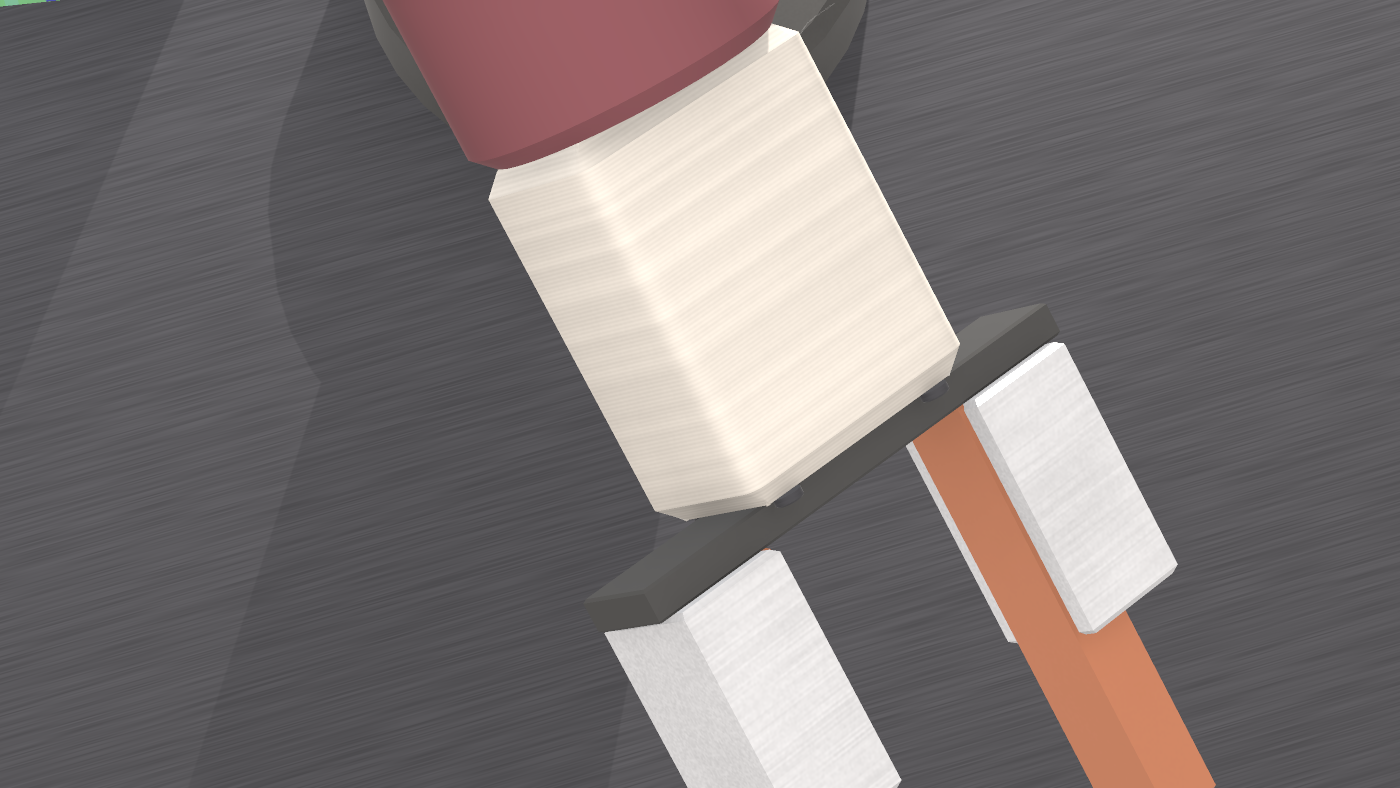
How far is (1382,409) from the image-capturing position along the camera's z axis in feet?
4.088

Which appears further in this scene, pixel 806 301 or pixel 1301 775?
pixel 1301 775

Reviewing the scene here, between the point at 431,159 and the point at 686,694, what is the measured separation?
516 millimetres

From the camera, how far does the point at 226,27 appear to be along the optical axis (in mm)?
1290

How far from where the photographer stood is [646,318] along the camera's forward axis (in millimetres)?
768

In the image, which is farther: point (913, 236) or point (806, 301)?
point (913, 236)

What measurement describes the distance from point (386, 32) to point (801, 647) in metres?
0.514

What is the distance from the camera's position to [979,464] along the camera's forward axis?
2.646ft

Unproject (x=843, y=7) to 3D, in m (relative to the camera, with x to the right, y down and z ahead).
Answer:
(0.036, -0.097, 1.255)

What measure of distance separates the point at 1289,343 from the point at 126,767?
306mm

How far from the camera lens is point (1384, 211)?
1266 mm

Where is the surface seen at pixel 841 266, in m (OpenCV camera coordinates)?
(0.022, -0.020, 0.785)

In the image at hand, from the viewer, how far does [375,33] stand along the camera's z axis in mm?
1282

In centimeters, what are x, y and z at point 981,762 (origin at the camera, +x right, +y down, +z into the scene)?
(6.8, 8.9, 121.3)

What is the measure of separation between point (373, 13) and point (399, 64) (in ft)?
0.047

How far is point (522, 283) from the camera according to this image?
4.140 feet

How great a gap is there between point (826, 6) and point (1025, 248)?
0.079 metres

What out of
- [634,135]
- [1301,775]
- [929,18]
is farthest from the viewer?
[929,18]

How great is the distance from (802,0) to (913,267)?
46.5 cm

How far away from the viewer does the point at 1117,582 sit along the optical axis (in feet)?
2.666

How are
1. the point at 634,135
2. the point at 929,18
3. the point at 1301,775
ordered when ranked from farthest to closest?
the point at 929,18, the point at 1301,775, the point at 634,135

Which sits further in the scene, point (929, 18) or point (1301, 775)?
point (929, 18)

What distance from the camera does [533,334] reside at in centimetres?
125.7
